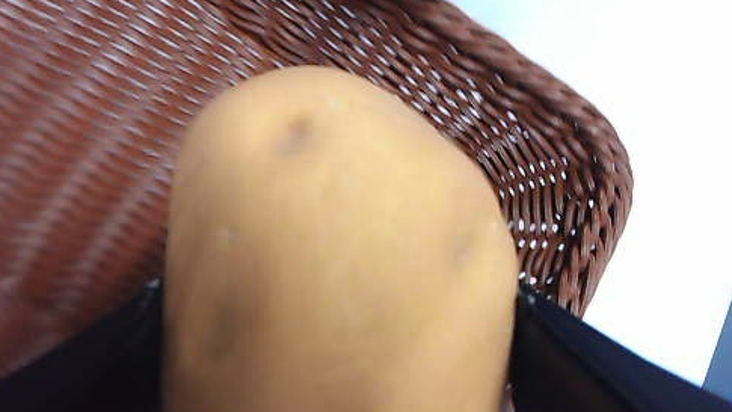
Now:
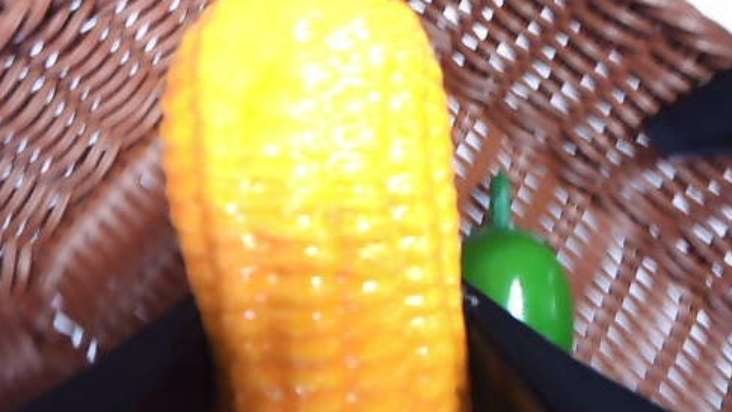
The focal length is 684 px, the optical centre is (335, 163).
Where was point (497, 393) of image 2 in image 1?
on the gripper
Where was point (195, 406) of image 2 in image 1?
on the gripper
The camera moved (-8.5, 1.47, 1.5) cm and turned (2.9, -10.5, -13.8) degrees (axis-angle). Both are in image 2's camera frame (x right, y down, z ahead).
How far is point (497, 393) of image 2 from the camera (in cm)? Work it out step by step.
Match in image 1: it moves with the camera, so can't triangulate
Depth by eye ≈ 10.2 cm
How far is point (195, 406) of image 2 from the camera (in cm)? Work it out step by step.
Match in image 1: it moves with the camera, so can't triangulate
Depth by eye ≈ 11.0 cm
